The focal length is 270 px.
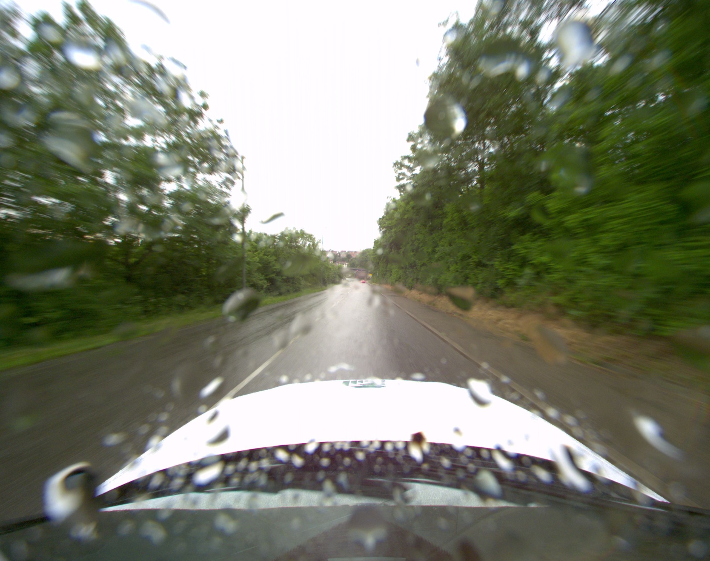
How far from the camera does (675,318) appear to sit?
4.41 meters

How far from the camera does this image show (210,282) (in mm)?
15146

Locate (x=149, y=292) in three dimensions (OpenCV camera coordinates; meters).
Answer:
(-8.53, 0.53, 10.74)

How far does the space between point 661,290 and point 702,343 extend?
1.00 metres

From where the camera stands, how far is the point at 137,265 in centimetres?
1076

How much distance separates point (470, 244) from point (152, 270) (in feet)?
42.6

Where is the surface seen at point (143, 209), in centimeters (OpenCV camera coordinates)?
(-728, -231, 894)

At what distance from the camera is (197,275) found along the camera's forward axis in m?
13.7

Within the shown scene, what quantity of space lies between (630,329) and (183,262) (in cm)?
1588

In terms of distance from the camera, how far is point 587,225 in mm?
6439

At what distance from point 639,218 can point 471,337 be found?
393cm

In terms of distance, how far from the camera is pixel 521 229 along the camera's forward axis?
983 centimetres

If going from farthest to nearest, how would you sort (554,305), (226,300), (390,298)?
1. (390,298)
2. (226,300)
3. (554,305)

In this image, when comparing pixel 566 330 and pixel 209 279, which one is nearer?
pixel 566 330

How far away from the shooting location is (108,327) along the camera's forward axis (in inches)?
281

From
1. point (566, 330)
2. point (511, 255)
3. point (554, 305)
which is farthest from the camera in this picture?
point (511, 255)

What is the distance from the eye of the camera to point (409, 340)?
6.71 metres

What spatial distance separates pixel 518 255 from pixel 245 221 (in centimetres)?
1096

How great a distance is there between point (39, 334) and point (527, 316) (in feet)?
41.9

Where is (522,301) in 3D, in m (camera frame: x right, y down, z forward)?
(5.32, 0.72, 8.70)

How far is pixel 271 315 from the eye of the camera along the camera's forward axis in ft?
36.7

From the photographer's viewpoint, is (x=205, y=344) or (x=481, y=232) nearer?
(x=205, y=344)

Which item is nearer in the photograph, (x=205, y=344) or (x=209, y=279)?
(x=205, y=344)
